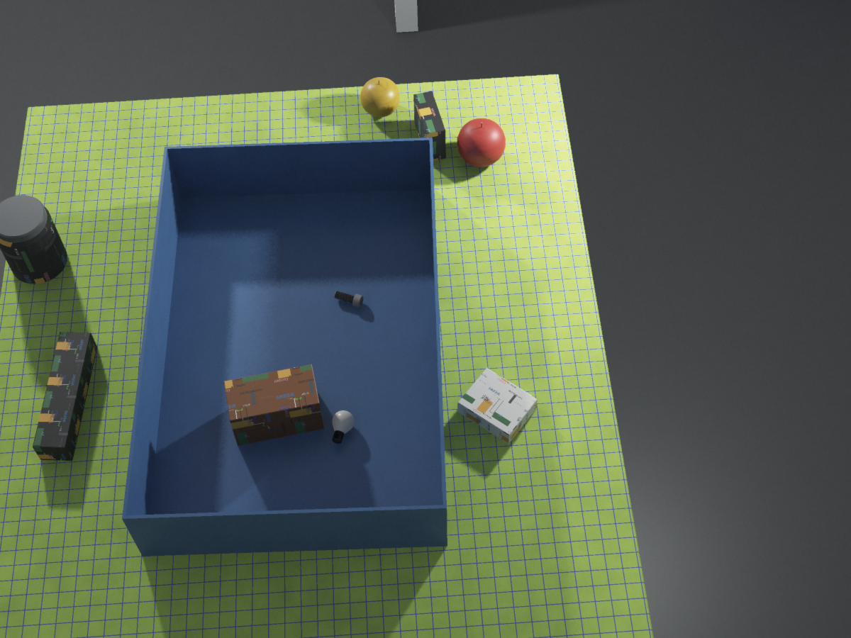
1. Does the gap between the lens and the bolt located at (349, 298) exceed 3 meters? Return a boolean.
false
2. Tell me how far into the scene the bulb located at (342, 425) sits, measured from the camera. Answer in m. Reply in plain English.
From where the picture was taken, the bulb located at (342, 425) is about 1.70 meters away.
3. Estimate depth: the box located at (430, 122). Answer in m. Reply in plain English.
Seen from the camera, the box located at (430, 122) lies at a depth of 1.94 meters.
4. Need depth of the spot at pixel (393, 102) from the camera. Answer in m. Reply in plain English.
In this image, the depth of the spot at pixel (393, 102) is roughly 2.01 meters.
